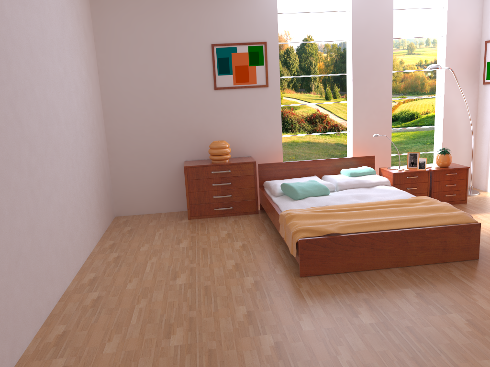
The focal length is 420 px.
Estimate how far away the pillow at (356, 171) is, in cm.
488.7
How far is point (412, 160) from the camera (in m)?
4.842
